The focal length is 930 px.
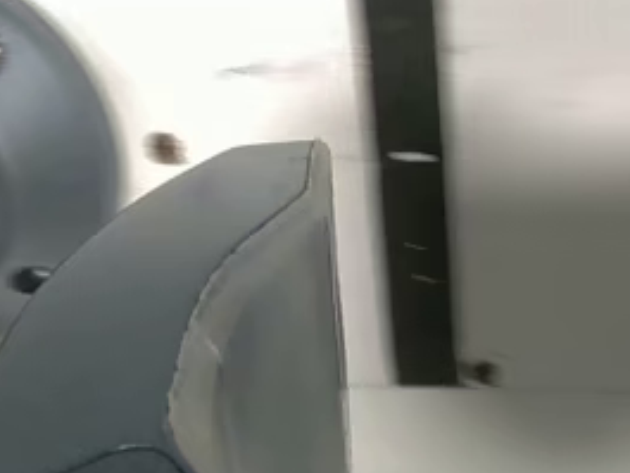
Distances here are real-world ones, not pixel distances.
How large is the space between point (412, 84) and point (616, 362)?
0.304 feet

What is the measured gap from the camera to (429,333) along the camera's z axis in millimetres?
250

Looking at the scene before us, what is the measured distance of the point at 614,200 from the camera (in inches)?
8.83

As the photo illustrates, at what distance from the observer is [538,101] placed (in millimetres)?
216

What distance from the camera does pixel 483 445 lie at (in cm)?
26.4

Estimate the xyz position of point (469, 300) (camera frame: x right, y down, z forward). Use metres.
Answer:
(0.041, 0.017, 0.243)

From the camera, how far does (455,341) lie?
249 millimetres

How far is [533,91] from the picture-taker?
0.706ft

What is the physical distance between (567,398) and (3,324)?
0.156m

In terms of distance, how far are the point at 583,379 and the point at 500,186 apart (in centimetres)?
6.1

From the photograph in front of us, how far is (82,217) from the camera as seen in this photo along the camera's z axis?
0.236 meters

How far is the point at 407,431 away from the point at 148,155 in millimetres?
107

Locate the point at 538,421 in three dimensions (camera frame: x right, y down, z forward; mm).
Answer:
(62, 51, 257)

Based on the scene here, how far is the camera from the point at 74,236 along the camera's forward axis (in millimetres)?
237

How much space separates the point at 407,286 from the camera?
0.244 m

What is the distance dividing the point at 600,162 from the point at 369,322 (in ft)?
0.241

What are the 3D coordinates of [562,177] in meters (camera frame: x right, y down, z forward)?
(0.060, -0.014, 0.224)
